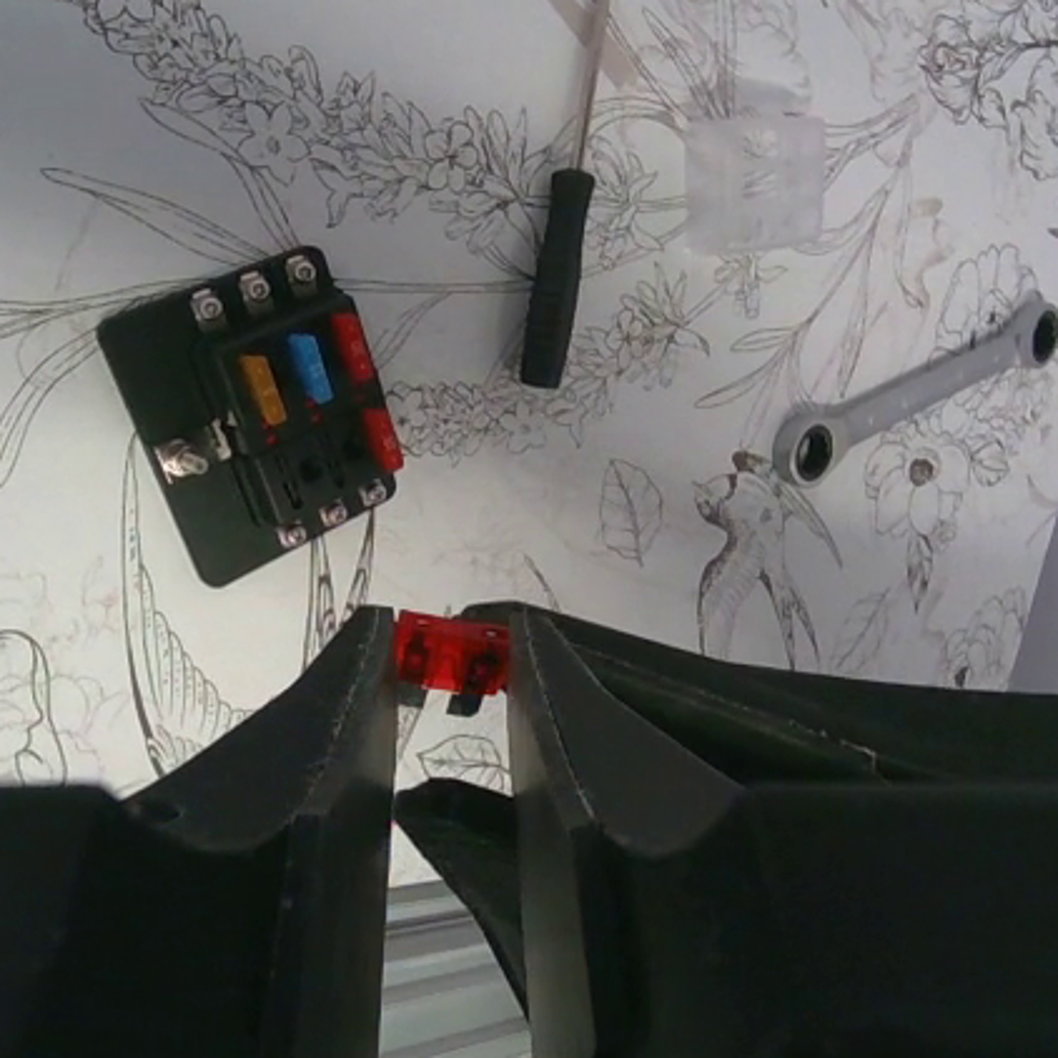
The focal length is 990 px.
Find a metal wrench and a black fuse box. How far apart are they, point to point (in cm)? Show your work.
Metal wrench: at (818, 434), depth ≈ 44.6 cm
Black fuse box: at (244, 372), depth ≈ 26.9 cm
Difference in the image plane ≈ 22.1 cm
Depth difference = 44.6 − 26.9 = 17.7 cm
Total distance = √(difference in the image plane² + depth difference²) = √(22.1² + 17.7²) = 28.3 cm
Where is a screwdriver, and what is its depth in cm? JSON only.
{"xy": [555, 289], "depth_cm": 33.2}
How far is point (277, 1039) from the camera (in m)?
0.064
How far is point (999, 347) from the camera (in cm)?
51.9
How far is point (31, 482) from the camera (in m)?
0.266
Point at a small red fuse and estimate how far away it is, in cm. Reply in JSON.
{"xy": [377, 422], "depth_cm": 29.1}
